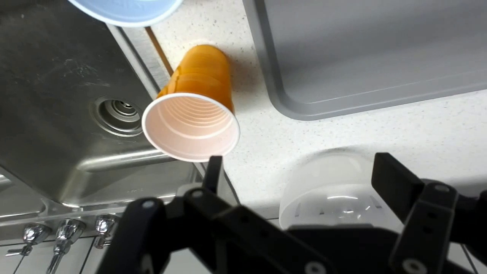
width of the orange paper cup in millimeters? Roughly is fine.
Roughly 84 mm.

Work out how far the orange paper cup located at (190, 123) is from the gray tray located at (362, 55). In millimeters, please. Roughly is fine.
Roughly 220 mm.

Where along the depth axis is the gray tray, counting from the camera in millimeters? Roughly is fine.
Roughly 333 mm.

